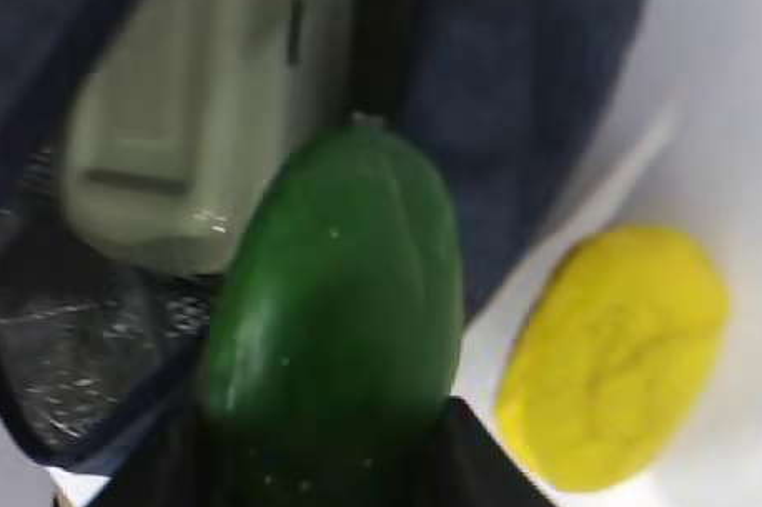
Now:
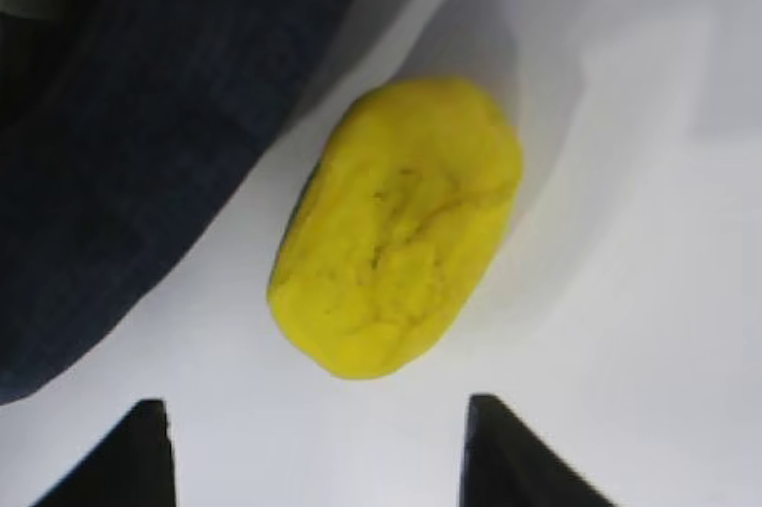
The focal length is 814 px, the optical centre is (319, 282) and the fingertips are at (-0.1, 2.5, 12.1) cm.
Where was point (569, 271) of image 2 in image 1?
out of view
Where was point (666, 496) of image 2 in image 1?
out of view
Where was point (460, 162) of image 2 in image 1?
[667, 301]
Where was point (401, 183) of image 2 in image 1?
[613, 318]
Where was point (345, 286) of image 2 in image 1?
[563, 407]
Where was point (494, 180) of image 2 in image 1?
[701, 318]
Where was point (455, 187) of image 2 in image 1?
[663, 322]
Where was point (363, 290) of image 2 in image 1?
[580, 411]
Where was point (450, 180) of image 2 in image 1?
[658, 316]
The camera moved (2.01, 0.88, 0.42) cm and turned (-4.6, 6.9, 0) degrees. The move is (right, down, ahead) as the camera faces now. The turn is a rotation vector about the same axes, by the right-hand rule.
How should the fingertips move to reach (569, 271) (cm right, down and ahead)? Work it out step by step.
Match in image 1: out of view, so can't triangulate
Estimated depth ≈ 21.4 cm
Right of the camera = (x − centre x) × depth ÷ focal length = (569 − 319) × 21.4 ÷ 814 = 6.6 cm
Down from the camera = (y − centre y) × depth ÷ focal length = (271 − 282) × 21.4 ÷ 814 = -0.3 cm
Offset = (right, down, depth) − fingertips = (6.6, -0.3, 21.4) − (-0.1, 2.5, 12.1) = (6.7, -2.8, 9.3) cm
Between the fingers? no
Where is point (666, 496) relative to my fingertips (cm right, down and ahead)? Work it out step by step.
Match in image 1: out of view, so can't triangulate
Estimated depth ≈ 20.7 cm
Right of the camera = (x − centre x) × depth ÷ focal length = (666 − 319) × 20.7 ÷ 814 = 8.8 cm
Down from the camera = (y − centre y) × depth ÷ focal length = (496 − 282) × 20.7 ÷ 814 = 5.4 cm
Offset = (right, down, depth) − fingertips = (8.8, 5.4, 20.7) − (-0.1, 2.5, 12.1) = (8.9, 2.9, 8.6) cm
Between the fingers? no
